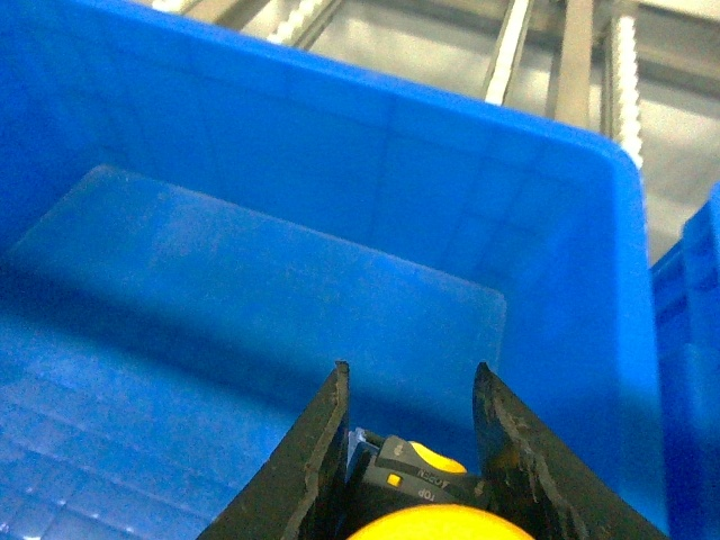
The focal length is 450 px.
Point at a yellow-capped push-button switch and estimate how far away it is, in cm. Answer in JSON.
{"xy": [443, 464], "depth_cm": 9.3}
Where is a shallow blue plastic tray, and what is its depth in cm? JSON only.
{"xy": [408, 231], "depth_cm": 35.5}
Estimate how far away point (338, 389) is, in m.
0.09
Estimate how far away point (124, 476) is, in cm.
28.4
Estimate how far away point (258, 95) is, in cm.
29.2
